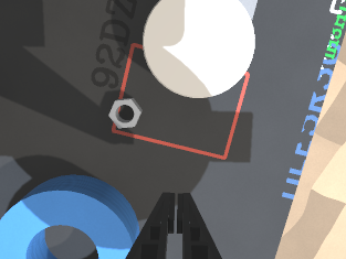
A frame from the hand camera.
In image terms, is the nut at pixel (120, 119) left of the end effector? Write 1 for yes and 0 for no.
1
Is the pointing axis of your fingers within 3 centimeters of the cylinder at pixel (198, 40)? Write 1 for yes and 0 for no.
0
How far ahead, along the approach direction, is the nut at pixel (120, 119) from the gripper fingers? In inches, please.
Around 1.1 inches to go.
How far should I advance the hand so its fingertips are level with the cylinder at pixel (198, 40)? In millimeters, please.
Approximately 13 millimeters.
